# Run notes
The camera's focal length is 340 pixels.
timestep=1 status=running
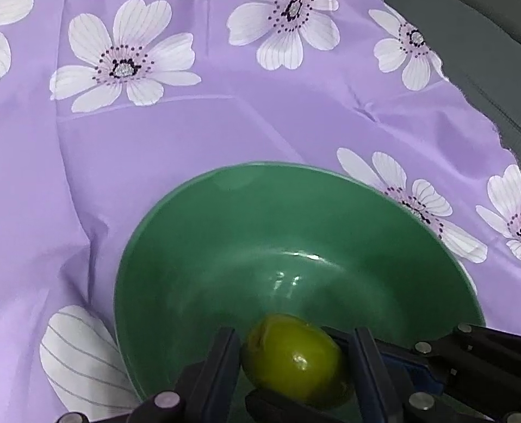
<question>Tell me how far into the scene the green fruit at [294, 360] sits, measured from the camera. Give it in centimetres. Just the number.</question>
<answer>9.9</answer>
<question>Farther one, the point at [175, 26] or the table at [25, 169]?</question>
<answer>point at [175, 26]</answer>
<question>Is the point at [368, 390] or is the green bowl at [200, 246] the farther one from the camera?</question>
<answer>green bowl at [200, 246]</answer>
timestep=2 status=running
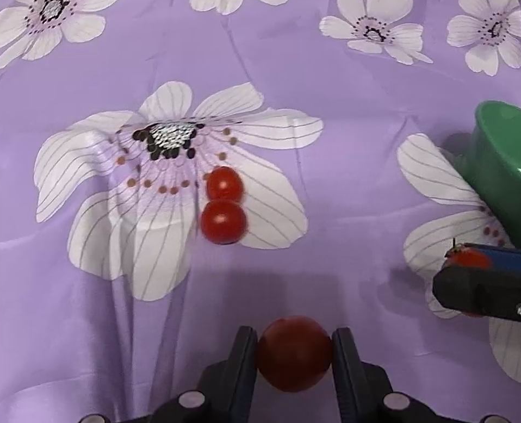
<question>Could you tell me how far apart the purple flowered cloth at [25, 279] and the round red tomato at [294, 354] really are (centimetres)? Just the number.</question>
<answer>17.2</answer>
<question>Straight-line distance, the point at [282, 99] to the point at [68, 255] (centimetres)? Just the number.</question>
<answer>24.8</answer>
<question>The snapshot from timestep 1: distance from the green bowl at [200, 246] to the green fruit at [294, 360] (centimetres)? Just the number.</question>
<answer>12.6</answer>
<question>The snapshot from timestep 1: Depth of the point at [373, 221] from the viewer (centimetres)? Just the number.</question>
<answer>22.9</answer>
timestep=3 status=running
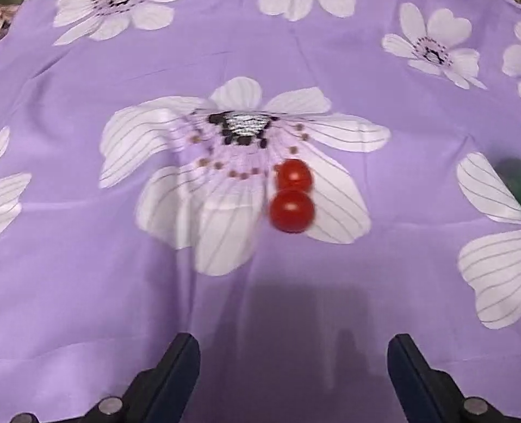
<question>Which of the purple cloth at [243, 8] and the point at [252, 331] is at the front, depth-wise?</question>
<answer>point at [252, 331]</answer>
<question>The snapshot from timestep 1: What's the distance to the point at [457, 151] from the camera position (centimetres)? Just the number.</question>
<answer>50.3</answer>
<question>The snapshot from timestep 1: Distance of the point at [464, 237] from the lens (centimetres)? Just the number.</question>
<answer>37.0</answer>
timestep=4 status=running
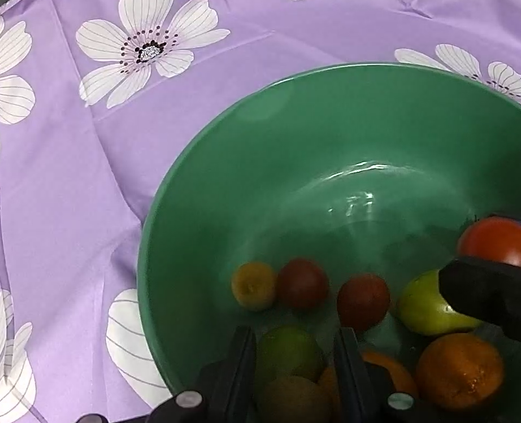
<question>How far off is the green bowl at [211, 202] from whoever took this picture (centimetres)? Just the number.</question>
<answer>17.0</answer>
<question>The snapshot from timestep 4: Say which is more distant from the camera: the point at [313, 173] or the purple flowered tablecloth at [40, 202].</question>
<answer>purple flowered tablecloth at [40, 202]</answer>
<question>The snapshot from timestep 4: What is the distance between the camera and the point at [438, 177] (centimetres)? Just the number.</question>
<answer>18.9</answer>
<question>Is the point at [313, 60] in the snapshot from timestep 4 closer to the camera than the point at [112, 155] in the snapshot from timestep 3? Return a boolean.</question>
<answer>False</answer>
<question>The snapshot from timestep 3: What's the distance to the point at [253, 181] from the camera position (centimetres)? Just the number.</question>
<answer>23.5</answer>
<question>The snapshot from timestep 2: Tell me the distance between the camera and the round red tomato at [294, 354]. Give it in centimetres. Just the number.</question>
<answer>10.1</answer>
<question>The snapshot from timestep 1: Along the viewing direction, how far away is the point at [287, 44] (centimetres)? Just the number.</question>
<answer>57.2</answer>
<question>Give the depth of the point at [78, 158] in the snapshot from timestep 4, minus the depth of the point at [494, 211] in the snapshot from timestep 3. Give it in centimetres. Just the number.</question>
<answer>9.3</answer>
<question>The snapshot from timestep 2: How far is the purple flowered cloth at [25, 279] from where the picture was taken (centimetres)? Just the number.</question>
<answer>16.7</answer>
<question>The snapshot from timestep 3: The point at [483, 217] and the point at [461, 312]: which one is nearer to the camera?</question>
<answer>point at [461, 312]</answer>
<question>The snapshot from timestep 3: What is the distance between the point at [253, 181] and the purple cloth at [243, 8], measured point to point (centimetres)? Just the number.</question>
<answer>40.6</answer>
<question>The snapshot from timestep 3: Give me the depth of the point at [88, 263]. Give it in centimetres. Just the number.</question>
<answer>16.9</answer>
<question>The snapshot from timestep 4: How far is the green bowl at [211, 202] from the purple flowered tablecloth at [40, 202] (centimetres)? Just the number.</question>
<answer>24.0</answer>
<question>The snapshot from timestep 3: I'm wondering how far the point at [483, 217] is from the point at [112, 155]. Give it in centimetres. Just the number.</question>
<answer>28.6</answer>
